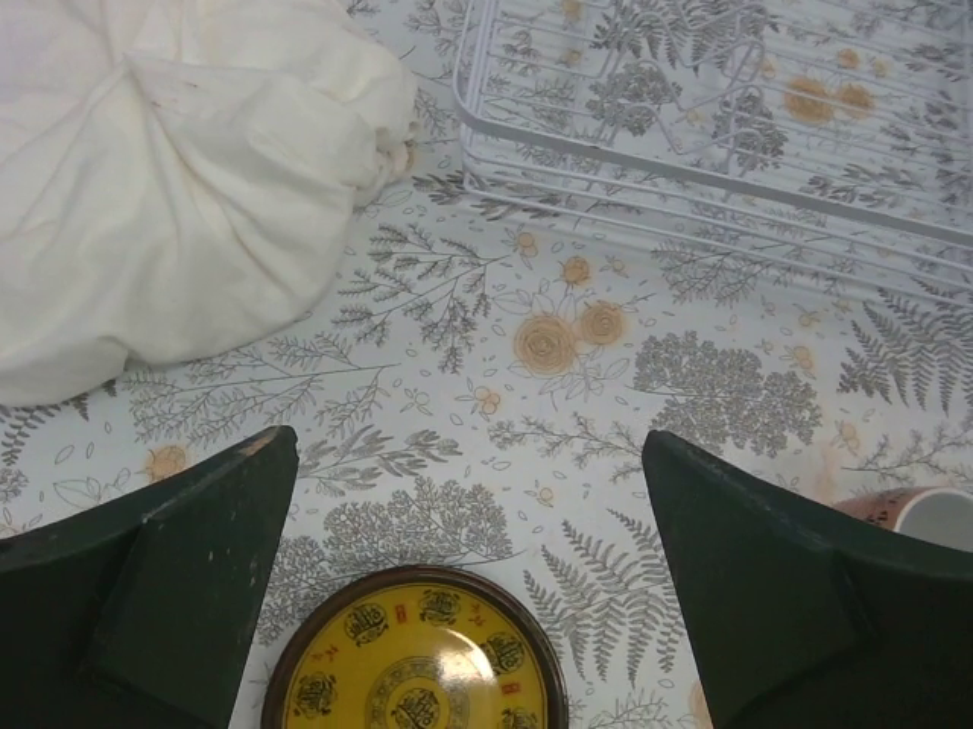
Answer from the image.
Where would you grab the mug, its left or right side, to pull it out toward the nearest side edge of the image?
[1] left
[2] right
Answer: [2] right
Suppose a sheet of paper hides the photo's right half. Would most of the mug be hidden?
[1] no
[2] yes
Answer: [2] yes
